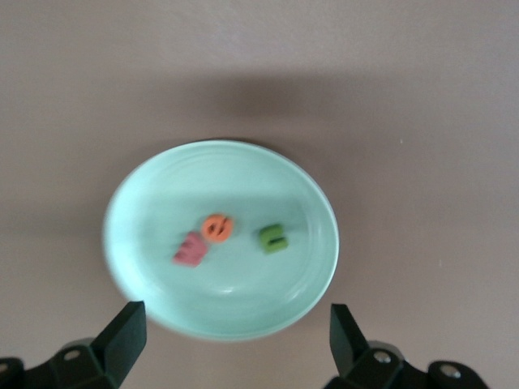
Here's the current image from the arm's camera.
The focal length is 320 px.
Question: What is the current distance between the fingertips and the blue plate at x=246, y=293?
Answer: Approx. 151 mm.

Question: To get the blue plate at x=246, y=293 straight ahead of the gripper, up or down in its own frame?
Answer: Down.

